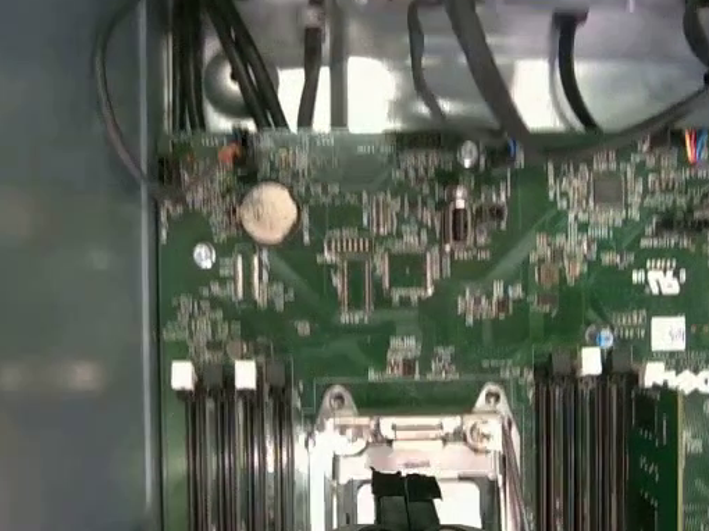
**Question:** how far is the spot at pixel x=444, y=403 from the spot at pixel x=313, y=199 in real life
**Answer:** 8.8cm.

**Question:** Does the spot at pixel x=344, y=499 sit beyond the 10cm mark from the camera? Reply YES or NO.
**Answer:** YES.

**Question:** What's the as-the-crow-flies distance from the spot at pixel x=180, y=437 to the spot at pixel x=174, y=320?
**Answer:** 4.2cm.

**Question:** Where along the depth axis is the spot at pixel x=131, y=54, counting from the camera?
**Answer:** 18.4cm.

